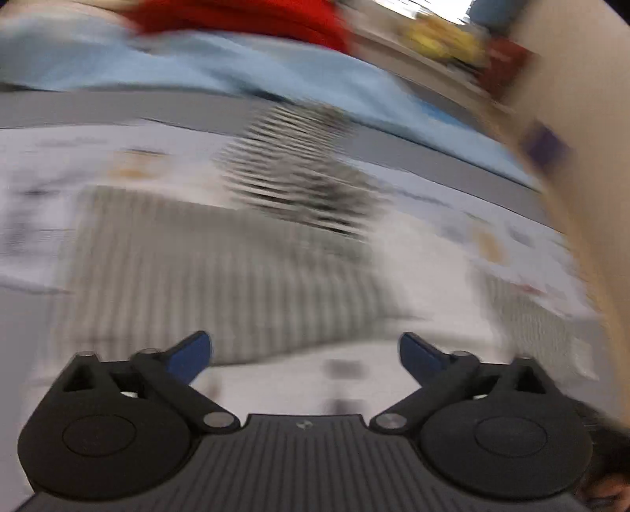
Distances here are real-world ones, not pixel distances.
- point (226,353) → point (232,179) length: 236 mm
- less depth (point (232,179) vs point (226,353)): point (226,353)
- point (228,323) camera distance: 242 mm
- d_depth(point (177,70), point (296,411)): 267 mm
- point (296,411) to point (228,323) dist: 95 mm
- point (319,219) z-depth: 346 mm
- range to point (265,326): 250 mm
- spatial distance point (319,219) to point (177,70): 502 mm
